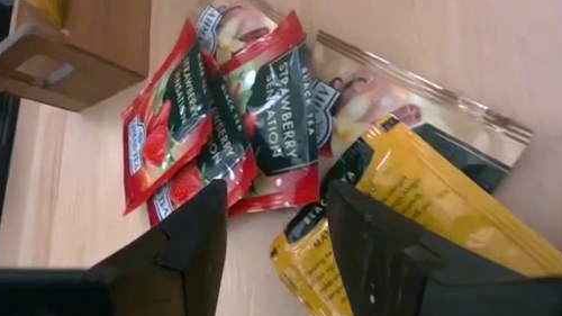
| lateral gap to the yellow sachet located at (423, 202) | Right 40 millimetres. |
